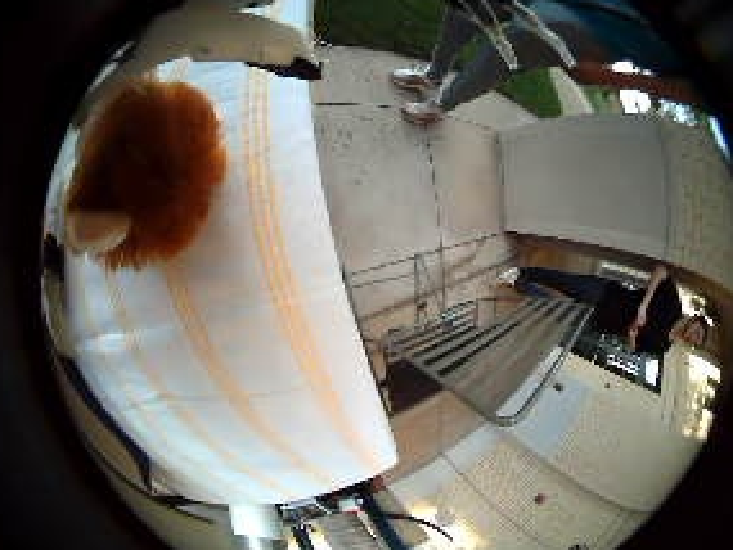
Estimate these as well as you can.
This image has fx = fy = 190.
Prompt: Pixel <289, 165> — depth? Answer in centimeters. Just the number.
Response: 9.6

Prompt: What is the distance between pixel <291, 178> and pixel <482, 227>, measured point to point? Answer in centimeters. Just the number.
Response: 136.5

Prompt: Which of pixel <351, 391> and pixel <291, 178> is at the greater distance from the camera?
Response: pixel <351, 391>

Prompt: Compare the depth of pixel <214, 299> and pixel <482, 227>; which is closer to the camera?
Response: pixel <214, 299>

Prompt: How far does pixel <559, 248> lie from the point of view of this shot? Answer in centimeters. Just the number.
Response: 114.0

